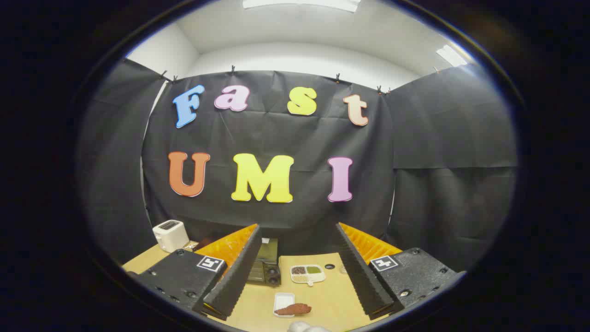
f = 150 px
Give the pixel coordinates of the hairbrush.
The camera can't see the hairbrush from here.
How far is it from the surface at column 332, row 166 over to the surface at column 321, row 68? I need it in cm. Tell me briefly.
Approximately 91.4 cm.
Who is nearer to the camera, the surface at column 277, row 109 or the white divided dish? Tell me briefly.
Should be the white divided dish.
